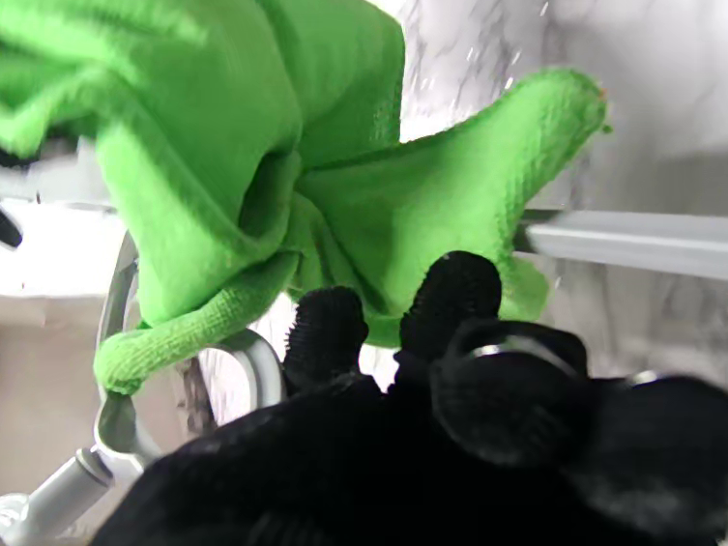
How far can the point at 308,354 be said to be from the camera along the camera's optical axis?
14.9 centimetres

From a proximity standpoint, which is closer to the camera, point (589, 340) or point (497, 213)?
point (497, 213)

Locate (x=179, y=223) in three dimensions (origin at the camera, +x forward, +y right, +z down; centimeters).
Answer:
(16.8, -5.9, -1.5)

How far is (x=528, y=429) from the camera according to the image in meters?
0.085

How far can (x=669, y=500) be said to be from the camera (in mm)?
77

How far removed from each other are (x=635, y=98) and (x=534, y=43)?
0.207ft

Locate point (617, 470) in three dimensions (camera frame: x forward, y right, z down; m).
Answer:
(0.081, 0.039, 0.031)

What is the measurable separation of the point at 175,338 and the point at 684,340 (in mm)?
171

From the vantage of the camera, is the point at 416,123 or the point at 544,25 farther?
the point at 416,123

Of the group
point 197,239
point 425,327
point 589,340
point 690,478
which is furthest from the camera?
point 589,340

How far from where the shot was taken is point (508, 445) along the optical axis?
0.086 metres

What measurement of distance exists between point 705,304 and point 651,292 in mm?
19

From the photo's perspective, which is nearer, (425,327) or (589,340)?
(425,327)

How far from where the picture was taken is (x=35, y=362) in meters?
0.716

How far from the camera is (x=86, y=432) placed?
66.5 centimetres

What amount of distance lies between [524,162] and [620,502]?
0.115 metres

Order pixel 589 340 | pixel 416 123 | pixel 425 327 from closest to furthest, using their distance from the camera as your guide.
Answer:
pixel 425 327 → pixel 589 340 → pixel 416 123

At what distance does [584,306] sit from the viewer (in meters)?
0.211

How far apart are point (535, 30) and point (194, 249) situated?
17.7 centimetres

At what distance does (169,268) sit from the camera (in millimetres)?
175

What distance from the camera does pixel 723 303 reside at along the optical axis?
0.547 ft

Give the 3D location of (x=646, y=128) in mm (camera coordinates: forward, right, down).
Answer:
(194, 99, -50)
